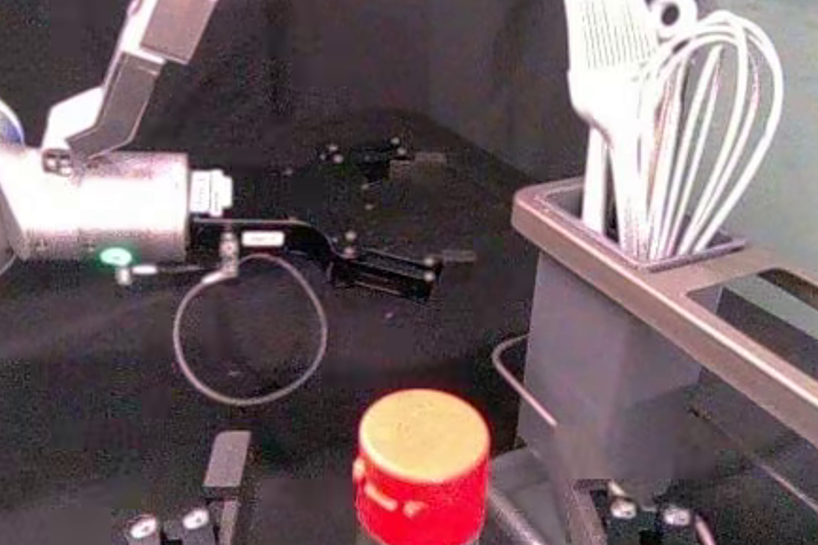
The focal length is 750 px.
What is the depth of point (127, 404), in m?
0.418
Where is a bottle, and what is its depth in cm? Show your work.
Position in the image: (421, 440)
Opposite edges: (356, 496), (484, 500)
Size in the image = sqrt((484 - 356)^2 + (500 - 496)^2) = 128 px
Physical size ≈ 2.8 cm
Distance from the camera = focal length * physical size / size in the image = 750 * 2.8 / 128 = 16.4 cm
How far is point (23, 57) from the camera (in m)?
0.728
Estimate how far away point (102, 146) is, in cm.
34.4
